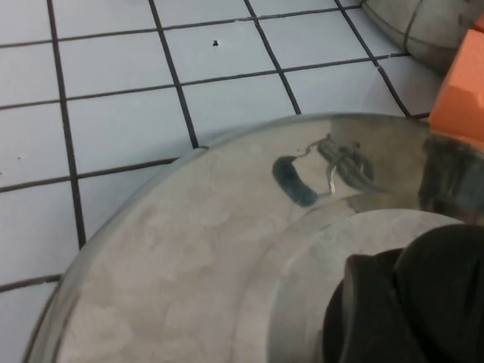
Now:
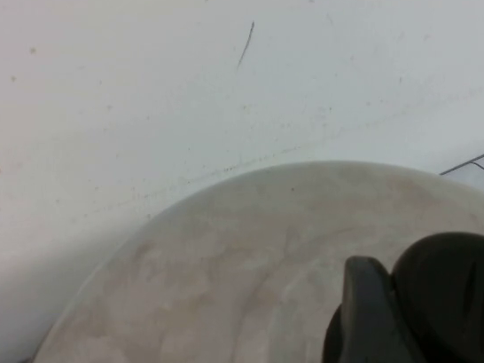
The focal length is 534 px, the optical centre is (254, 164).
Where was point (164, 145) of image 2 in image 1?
out of view
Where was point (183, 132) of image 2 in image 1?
out of view
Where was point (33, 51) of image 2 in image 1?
out of view
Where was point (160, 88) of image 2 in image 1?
out of view
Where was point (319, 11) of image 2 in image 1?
out of view
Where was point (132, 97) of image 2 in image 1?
out of view
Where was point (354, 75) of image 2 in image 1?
out of view
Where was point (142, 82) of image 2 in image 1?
out of view
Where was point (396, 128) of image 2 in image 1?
out of view
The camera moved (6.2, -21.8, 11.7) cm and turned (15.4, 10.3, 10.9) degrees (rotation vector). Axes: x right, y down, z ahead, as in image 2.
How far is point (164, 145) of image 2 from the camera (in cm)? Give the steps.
Match in image 1: out of view, so can't triangulate
Depth by eye ≈ 30.5 cm
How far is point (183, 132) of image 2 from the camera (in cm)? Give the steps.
Match in image 1: out of view, so can't triangulate
Depth by eye ≈ 30.8 cm
